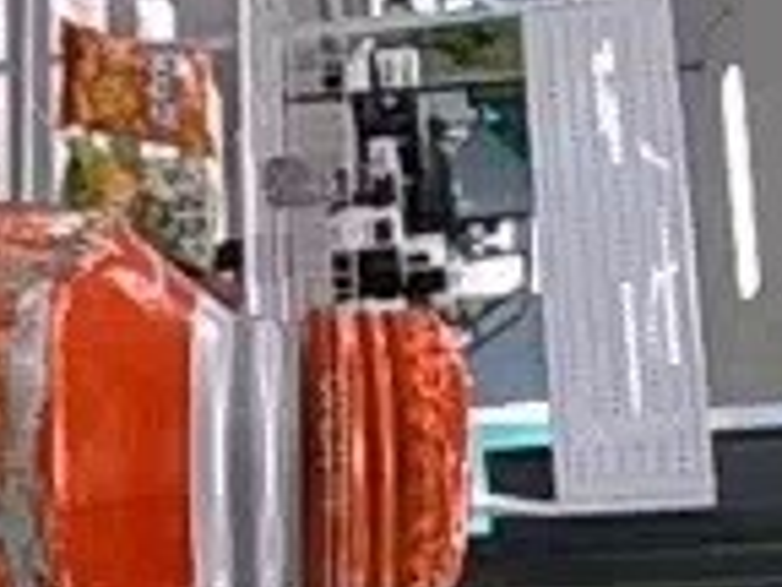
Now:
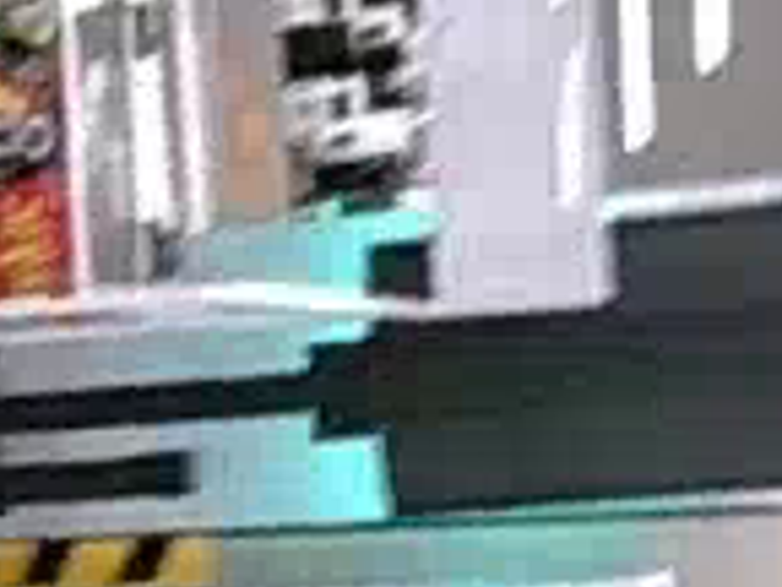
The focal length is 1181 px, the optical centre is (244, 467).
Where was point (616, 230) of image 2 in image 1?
[712, 442]
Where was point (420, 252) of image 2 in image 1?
[544, 459]
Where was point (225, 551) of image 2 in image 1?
out of view
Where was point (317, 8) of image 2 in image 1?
[367, 234]
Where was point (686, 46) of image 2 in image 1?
[729, 273]
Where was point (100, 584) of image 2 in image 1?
out of view
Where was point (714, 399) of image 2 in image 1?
out of view
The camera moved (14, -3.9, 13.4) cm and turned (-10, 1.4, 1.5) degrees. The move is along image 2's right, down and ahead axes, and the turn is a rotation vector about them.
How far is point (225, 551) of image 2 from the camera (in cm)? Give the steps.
Match in image 1: out of view, so can't triangulate
Depth ≈ 219.2 cm
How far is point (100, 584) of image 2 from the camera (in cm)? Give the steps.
Match in image 1: out of view, so can't triangulate
Depth ≈ 220.5 cm
